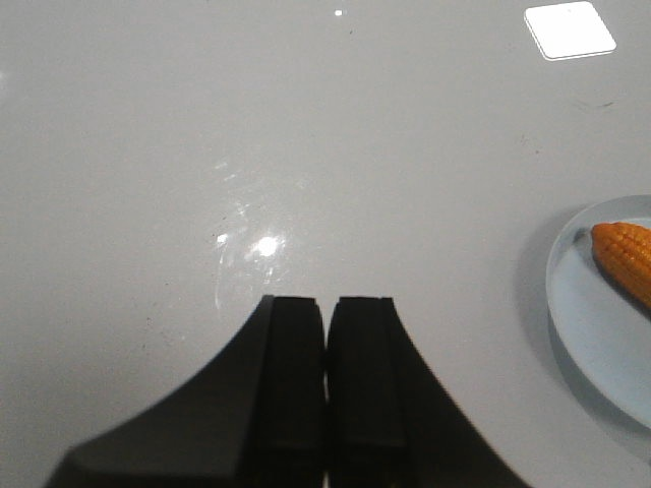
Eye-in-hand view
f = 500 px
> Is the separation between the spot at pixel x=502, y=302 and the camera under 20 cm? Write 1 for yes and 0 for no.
0
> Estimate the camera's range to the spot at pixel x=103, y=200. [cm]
43.8 cm.
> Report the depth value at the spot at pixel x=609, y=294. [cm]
37.1 cm.
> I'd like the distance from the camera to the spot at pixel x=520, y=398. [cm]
33.7 cm.
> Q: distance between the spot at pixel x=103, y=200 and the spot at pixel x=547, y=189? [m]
0.381 m.
